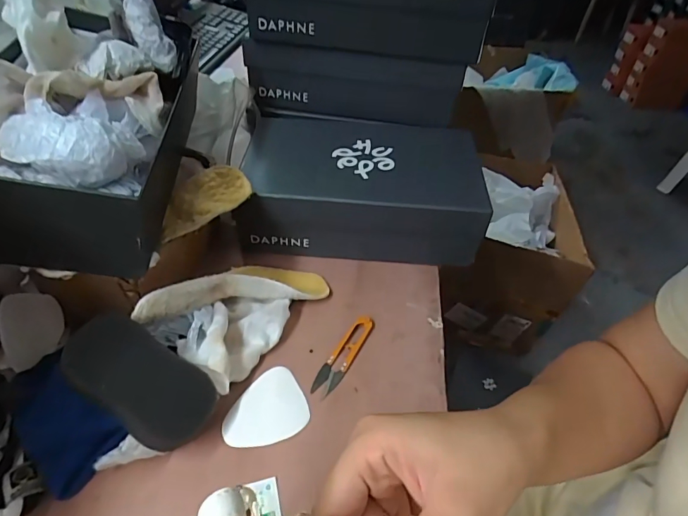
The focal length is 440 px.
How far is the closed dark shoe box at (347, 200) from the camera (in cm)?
58.5
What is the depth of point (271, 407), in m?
0.40
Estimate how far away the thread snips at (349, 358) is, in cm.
45.5
